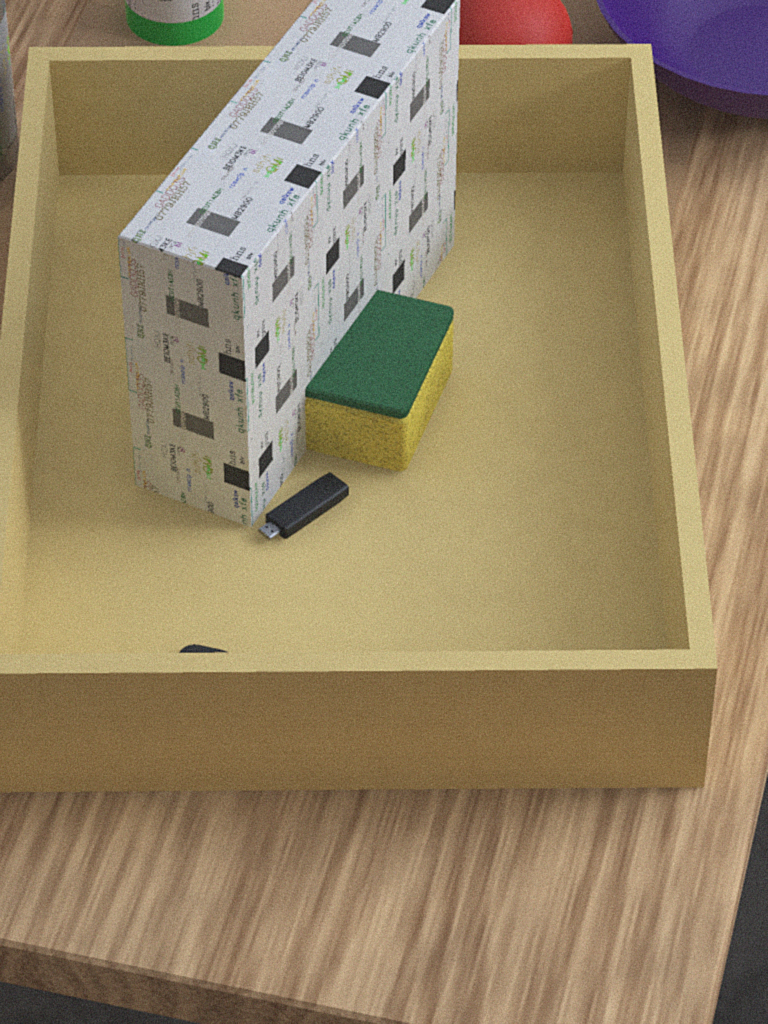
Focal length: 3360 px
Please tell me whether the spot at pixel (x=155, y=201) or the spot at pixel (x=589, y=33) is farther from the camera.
the spot at pixel (x=589, y=33)

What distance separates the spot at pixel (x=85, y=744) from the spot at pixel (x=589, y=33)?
about 0.56 m

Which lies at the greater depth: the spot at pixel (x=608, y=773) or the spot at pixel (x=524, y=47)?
the spot at pixel (x=524, y=47)

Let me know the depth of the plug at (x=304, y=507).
about 1.50 m

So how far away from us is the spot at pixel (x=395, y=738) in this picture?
about 1.37 m

